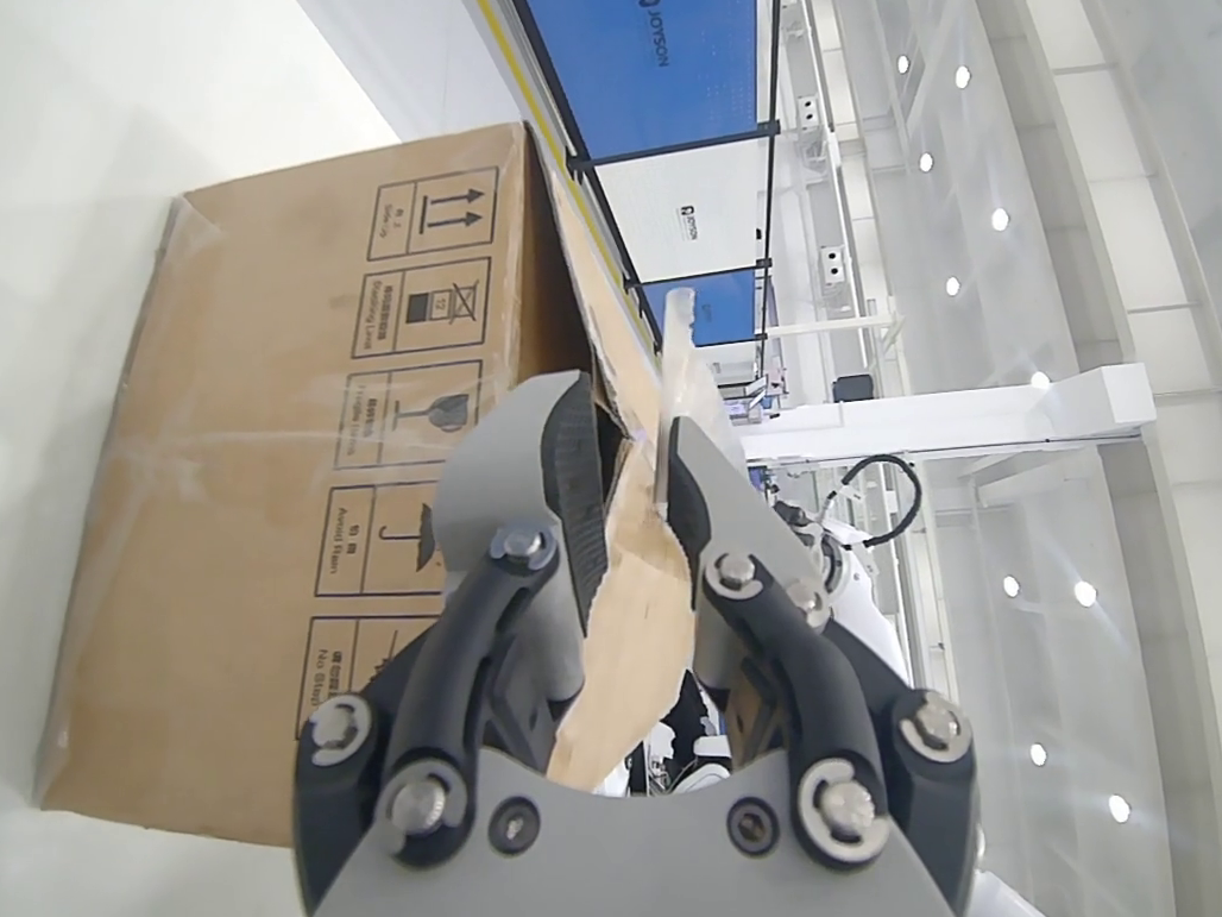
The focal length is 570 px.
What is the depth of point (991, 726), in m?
8.435
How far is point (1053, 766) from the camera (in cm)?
782.8
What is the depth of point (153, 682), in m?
0.166
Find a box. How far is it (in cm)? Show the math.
Position in the image: (334, 319)
Edges: (267, 842), (450, 138)
Span in pixels = sqrt((450 - 267)^2 + (842 - 138)^2) = 727 px
Real span: about 23.1 cm
Depth = focal length * real span / span in pixels = 570 * 23.1 / 727 = 18.1 cm
